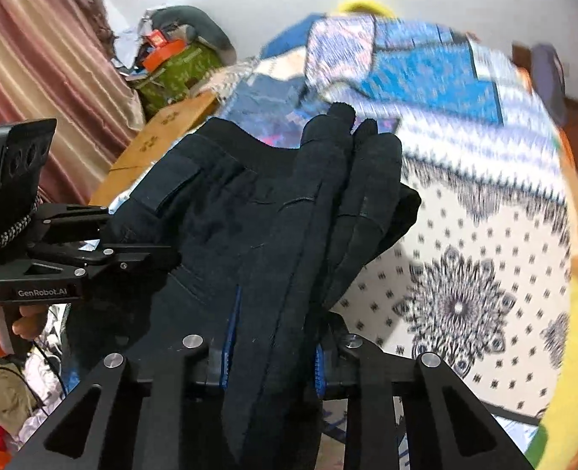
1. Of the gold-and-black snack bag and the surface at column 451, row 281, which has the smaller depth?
I don't see the gold-and-black snack bag anywhere in the frame.
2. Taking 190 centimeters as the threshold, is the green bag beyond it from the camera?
No.
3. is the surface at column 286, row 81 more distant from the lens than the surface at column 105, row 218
Yes.
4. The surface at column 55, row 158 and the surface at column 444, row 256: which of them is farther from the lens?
The surface at column 55, row 158 sits farther back.
